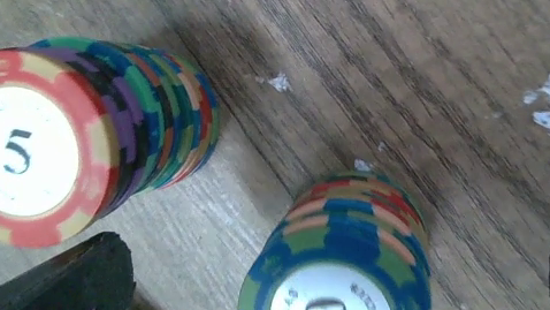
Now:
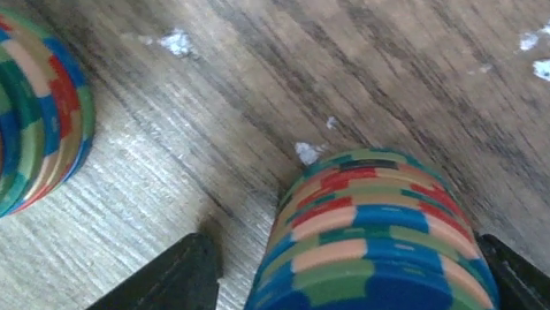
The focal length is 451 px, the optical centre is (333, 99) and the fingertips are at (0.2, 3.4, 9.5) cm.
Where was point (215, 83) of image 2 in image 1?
[302, 112]
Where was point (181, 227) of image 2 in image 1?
[266, 216]
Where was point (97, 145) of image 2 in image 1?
[217, 150]
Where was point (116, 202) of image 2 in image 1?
[224, 192]
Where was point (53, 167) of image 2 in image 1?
[192, 159]
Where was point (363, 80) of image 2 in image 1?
[406, 117]
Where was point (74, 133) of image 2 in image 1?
[207, 138]
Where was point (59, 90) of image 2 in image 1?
[203, 107]
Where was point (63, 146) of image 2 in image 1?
[200, 146]
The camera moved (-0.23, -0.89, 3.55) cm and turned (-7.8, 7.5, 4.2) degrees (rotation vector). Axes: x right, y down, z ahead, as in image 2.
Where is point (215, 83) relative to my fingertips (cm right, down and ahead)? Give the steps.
In image 1: (302, 112)
Lens distortion: small
Without the rotation = (302, 112) rotated by (7.8, -7.5, -4.2) degrees = (240, 55)
Disparity in y = 55 - 83 = -28 px
Pixels from centre = 55 - 99 = -44 px
Depth = (focal length * move down - pixels from centre * move ahead) / disparity = (451 * (-0.89) - (-44) * 3.55) / (-28) = (-401.39 - (-156.2)) / (-28) = -245.19 / (-28) = 8.8 cm
Right of the camera = (x - centre x) * depth / focal length = (215 - 333) * 8.8 / 451 = -2.3 cm
Down from the camera = (y - centre y) * depth / focal length = (83 - 99) * 8.8 / 451 = -0.3 cm
From the fingertips = (right, down, depth) - fingertips = (-2.3, -0.3, 8.8) - (0.2, 3.4, 9.5) = (-2.5, -3.7, -0.7) cm
Is that point where the fingertips would close? no
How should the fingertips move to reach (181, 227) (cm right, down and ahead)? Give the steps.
In image 1: (266, 216)
Lens distortion: small
Without the rotation = (266, 216) rotated by (7.8, -7.5, -4.2) degrees = (213, 161)
Disparity in y = 161 - 227 = -66 px
Pixels from centre = 161 - 99 = 62 px
Depth = (focal length * move down - pixels from centre * move ahead) / disparity = (451 * (-0.89) - 62 * 3.55) / (-66) = (-401.39 - 220.1) / (-66) = -621.49 / (-66) = 9.4 cm
Right of the camera = (x - centre x) * depth / focal length = (181 - 333) * 9.4 / 451 = -3.2 cm
Down from the camera = (y - centre y) * depth / focal length = (227 - 99) * 9.4 / 451 = 2.7 cm
From the fingertips = (right, down, depth) - fingertips = (-3.2, 2.7, 9.4) - (0.2, 3.4, 9.5) = (-3.4, -0.7, -0.1) cm
Is that point where the fingertips would close? maybe
